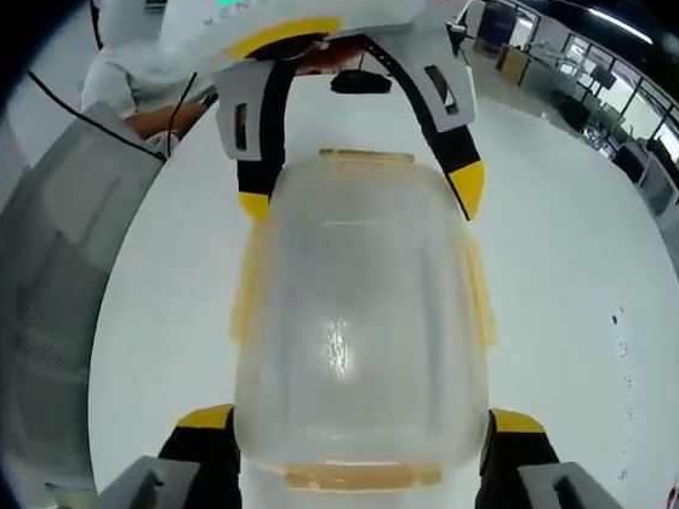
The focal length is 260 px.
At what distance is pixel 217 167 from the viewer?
0.889 ft

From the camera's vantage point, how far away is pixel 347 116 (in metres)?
0.32

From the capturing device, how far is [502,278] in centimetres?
19.2

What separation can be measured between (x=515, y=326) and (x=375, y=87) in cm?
40.6

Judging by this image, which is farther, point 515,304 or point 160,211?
point 160,211

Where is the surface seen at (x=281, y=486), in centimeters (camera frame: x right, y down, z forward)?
(-4.2, 15.0, 11.3)

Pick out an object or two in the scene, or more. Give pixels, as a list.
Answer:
- white sleeve (109,87)

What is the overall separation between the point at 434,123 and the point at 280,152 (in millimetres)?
91

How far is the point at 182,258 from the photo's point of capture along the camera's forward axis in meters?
0.20

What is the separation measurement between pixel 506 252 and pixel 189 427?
26.6 cm

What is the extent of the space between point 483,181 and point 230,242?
199mm

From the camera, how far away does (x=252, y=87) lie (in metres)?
0.10

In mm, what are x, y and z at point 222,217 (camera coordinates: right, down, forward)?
(-113, -38, 228)

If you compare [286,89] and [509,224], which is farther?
[509,224]

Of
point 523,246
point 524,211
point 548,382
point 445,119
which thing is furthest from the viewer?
point 524,211

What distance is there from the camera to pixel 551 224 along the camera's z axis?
0.23m

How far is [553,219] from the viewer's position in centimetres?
23.5

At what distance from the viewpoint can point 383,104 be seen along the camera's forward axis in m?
0.35
